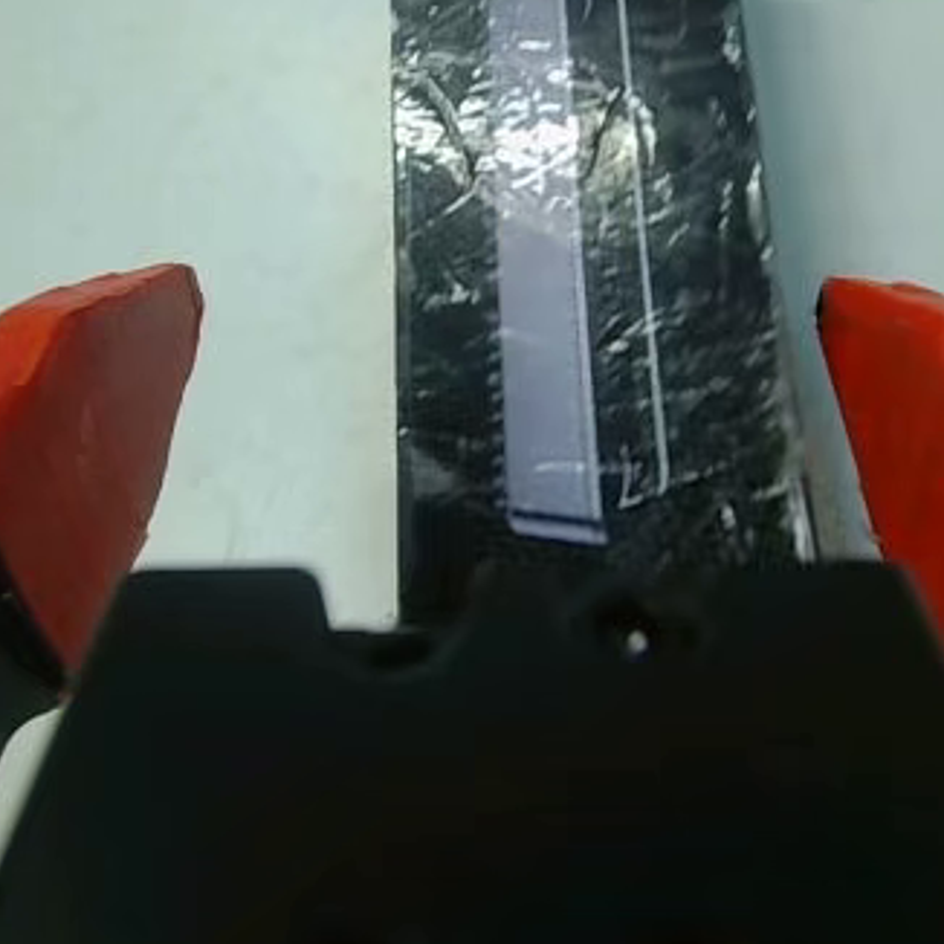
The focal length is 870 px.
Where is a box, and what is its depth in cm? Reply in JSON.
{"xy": [597, 395], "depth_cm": 12.5}
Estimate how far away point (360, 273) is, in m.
0.16
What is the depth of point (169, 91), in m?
0.18
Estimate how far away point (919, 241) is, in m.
0.14
